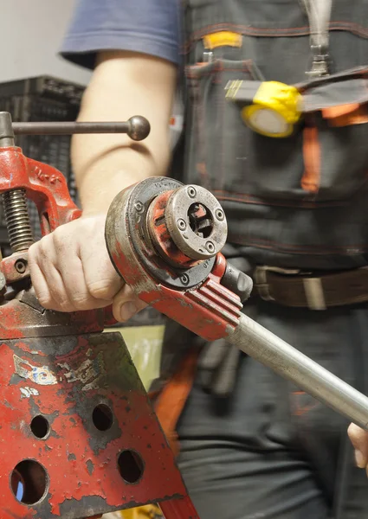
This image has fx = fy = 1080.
Give me the depth of the yellow tape measure near [267, 106]. Answer in feet. Use a full sentence. Answer: From the lens, the yellow tape measure near [267, 106] is about 4.4 feet away.
How far is the yellow tape measure near [267, 106] from the overall pocket near [236, 142], in feet? Use a full sentence. Answer: The vector from the yellow tape measure near [267, 106] to the overall pocket near [236, 142] has a length of 0.3 feet.
Range to the overall pocket near [236, 142], in feet? Use a full sentence. Answer: The range from the camera to the overall pocket near [236, 142] is 4.7 feet.
please estimate depth for the point at [163, 291]
Answer in feet. Use a full sentence. Answer: The point at [163, 291] lies at roughly 3.7 feet from the camera.
Measure how far the point at [162, 28] and the point at [163, 291] are from each other. Answer in feet. Use a full sentence. Answer: A string stretched from the point at [162, 28] to the point at [163, 291] would measure 1.8 feet.
